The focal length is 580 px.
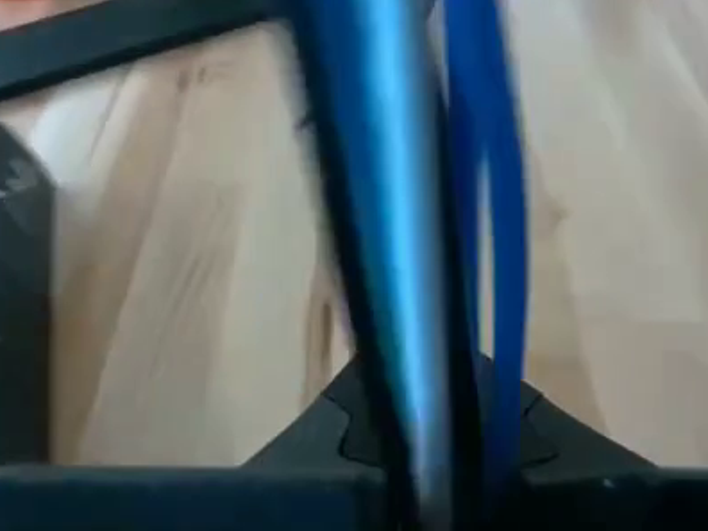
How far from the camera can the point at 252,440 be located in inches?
7.79

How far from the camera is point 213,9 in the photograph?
1.161 feet

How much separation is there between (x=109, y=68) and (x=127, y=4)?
0.048 m

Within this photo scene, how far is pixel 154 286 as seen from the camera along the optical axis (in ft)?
0.796

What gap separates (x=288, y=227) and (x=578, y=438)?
20.2 cm

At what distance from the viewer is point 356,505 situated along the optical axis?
0.115 ft

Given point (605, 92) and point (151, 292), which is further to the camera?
point (605, 92)

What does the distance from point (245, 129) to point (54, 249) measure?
0.109 meters

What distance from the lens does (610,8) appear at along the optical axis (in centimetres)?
33.4

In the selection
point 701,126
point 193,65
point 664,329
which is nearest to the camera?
point 664,329

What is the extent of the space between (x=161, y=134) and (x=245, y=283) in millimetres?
115

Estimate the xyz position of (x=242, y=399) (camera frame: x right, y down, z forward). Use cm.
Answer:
(-4.0, 4.8, 20.7)

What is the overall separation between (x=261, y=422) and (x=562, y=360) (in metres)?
0.107

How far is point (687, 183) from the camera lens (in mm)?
249

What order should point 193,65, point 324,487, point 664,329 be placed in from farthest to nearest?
point 193,65
point 664,329
point 324,487

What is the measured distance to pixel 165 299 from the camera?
9.37 inches

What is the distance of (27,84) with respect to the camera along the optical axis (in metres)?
0.334

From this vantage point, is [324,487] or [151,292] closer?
[324,487]

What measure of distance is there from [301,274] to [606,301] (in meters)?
0.119

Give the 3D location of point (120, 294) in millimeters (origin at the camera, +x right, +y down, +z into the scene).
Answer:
(-97, 12, 242)

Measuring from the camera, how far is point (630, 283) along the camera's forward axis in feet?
0.725

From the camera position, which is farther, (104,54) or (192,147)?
(104,54)

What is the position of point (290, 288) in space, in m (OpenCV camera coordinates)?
(-0.026, 0.009, 0.235)
